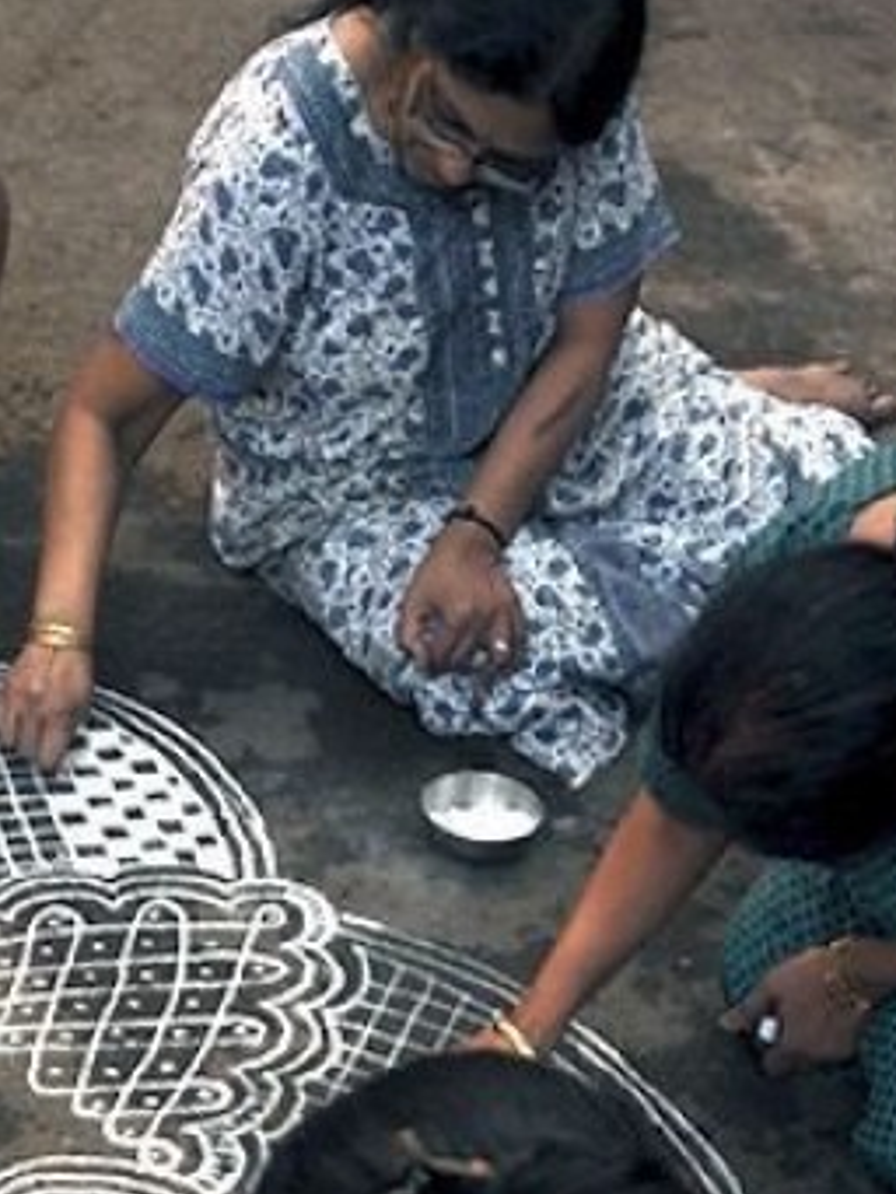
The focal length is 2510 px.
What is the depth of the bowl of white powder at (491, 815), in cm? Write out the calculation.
Opposite edges: (420, 815), (548, 815)
Real size ~ 16.1 cm
Apparent size = 548 - 420 = 128 px
Distance from the camera = focal length * real size / apparent size = 2510 * 16.1 / 128 = 315.7 cm
